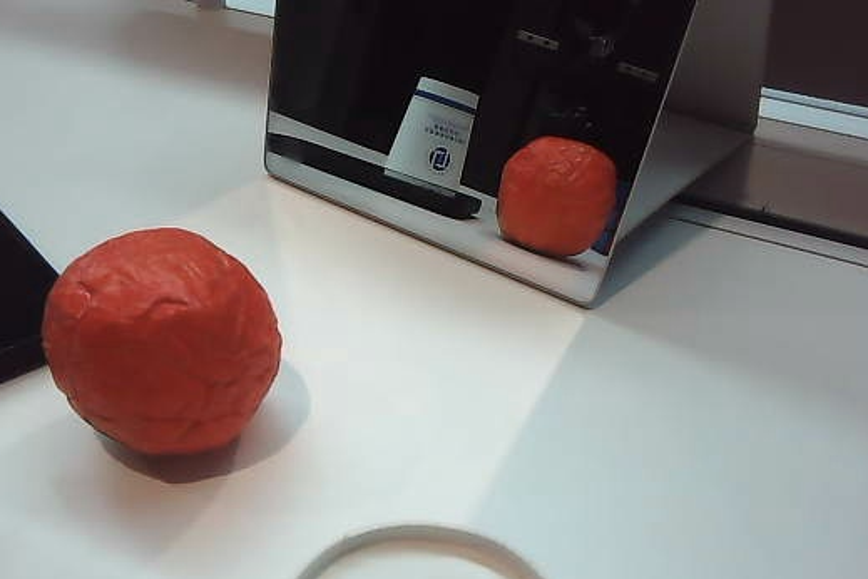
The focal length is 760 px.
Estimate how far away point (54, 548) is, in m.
0.238
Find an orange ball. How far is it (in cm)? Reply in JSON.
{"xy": [161, 327], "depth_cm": 22.2}
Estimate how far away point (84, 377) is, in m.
0.229
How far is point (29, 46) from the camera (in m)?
0.539
